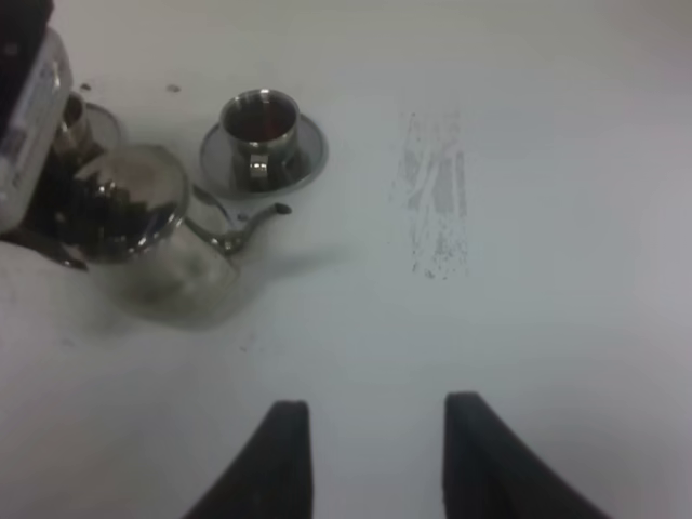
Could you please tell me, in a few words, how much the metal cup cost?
Can't tell from the photo.
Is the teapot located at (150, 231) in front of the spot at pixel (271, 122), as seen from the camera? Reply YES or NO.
YES.
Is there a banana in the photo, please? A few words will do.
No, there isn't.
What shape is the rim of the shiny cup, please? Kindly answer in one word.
Round
